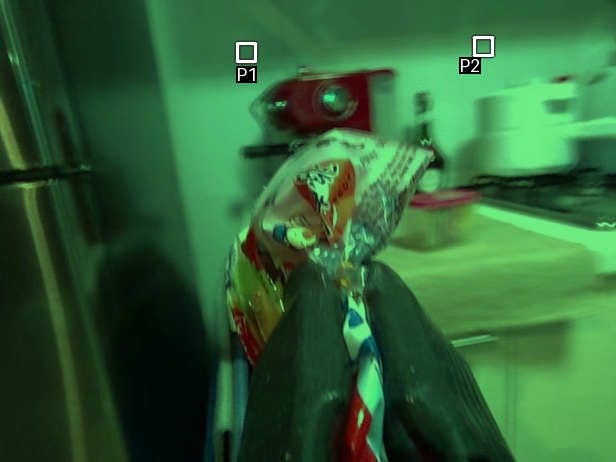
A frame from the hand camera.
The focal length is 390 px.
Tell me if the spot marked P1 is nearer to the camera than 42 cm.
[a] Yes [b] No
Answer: [b] No
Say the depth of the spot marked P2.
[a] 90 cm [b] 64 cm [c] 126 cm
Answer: [a] 90 cm
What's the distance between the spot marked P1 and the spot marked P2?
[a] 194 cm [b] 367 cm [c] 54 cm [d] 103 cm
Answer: [c] 54 cm
